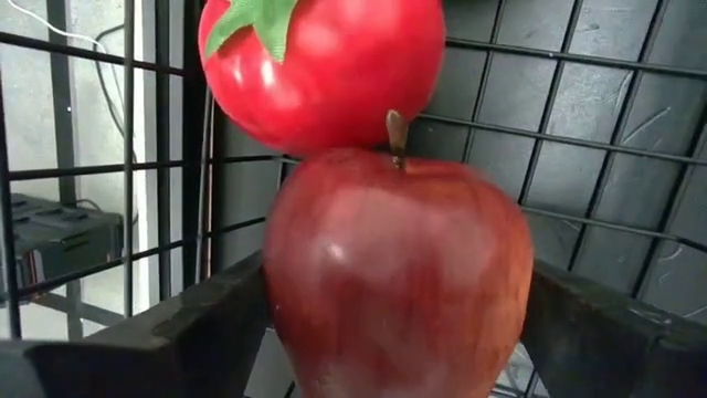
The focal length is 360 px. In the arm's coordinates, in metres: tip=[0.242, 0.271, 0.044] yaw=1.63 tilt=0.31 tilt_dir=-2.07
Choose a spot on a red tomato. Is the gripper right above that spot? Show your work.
Red tomato: at (310, 103)
Where the gripper would land: (389, 264)
Offset right in the image: about -0.017 m
Offset up in the image: about 0.047 m
Image right, in the arm's axes = (cos(yaw), sin(yaw)) = (cos(1.63), sin(1.63)) = (-0.059, 0.998)
Image up, in the arm's axes = (-sin(yaw), cos(yaw)) = (-0.998, -0.059)
Move = offset right * image right + offset up * image up = -0.017 * (-0.059, 0.998) + 0.047 * (-0.998, -0.059) = (-0.046, -0.020) m
New position = tip + move = (0.242, 0.271) + (-0.046, -0.020) = (0.196, 0.251) m
Length of the move = sqrt((-0.046)^2 + (-0.020)^2) = 0.050 m
Lined up (within 0.02 m)? 0.050 >= 0.02, so no
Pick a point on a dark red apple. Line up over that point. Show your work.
Dark red apple: at (399, 248)
Where the gripper would land: (389, 264)
Offset right in the image: about 0.008 m
Offset up in the image: about 0.018 m
Image right, in the arm's axes = (cos(yaw), sin(yaw)) = (cos(1.63), sin(1.63)) = (-0.059, 0.998)
Image up, in the arm's axes = (-sin(yaw), cos(yaw)) = (-0.998, -0.059)
Move = offset right * image right + offset up * image up = 0.008 * (-0.059, 0.998) + 0.018 * (-0.998, -0.059) = (-0.018, 0.007) m
New position = tip + move = (0.242, 0.271) + (-0.018, 0.007) = (0.224, 0.278) m
Length of the move = sqrt((-0.018)^2 + 0.007^2) = 0.019 m
Lined up already (within 0.02 m)? 0.019 < 0.02, so yes
